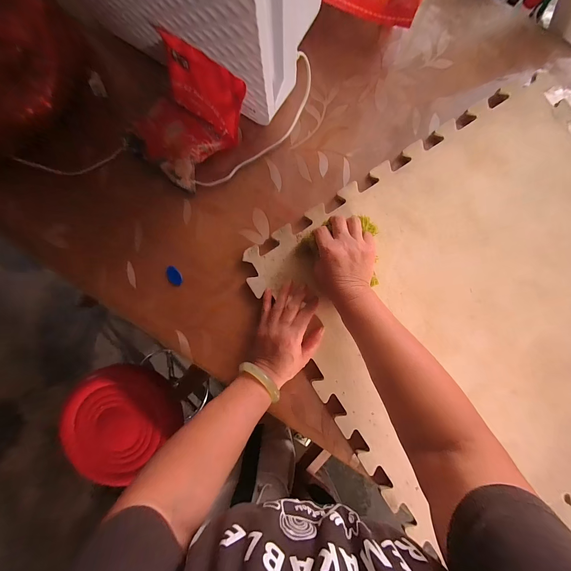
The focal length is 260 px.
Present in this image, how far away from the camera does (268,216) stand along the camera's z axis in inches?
16.95

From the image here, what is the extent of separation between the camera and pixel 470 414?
269 millimetres

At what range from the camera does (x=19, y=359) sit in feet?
3.285

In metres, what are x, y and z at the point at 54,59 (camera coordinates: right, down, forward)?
(-0.336, -0.329, 0.378)

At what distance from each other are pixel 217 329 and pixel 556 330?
0.531 meters

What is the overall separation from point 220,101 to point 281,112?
0.100 m

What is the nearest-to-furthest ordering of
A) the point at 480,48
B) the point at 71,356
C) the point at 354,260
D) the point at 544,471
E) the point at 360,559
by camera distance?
the point at 360,559, the point at 354,260, the point at 544,471, the point at 480,48, the point at 71,356

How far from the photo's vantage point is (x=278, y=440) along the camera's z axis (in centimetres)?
59.7

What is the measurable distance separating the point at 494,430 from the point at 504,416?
27mm

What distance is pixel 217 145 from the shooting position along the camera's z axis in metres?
0.420

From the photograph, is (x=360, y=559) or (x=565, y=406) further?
(x=565, y=406)

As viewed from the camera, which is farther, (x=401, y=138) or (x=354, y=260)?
(x=401, y=138)

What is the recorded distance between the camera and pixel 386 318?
1.094 ft

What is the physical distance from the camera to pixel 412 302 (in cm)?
41.0

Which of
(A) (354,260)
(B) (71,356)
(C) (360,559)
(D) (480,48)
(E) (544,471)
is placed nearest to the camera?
(C) (360,559)

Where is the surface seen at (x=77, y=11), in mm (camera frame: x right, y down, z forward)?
(-315, -415, 393)

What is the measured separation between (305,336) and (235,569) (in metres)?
0.253

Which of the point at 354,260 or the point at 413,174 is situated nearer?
the point at 354,260

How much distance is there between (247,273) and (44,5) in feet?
1.550

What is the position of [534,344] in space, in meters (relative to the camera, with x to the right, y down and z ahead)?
(0.391, 0.092, 0.407)

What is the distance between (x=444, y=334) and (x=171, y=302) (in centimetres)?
43.7

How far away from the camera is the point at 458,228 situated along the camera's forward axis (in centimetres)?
41.2

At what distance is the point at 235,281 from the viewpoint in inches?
16.41
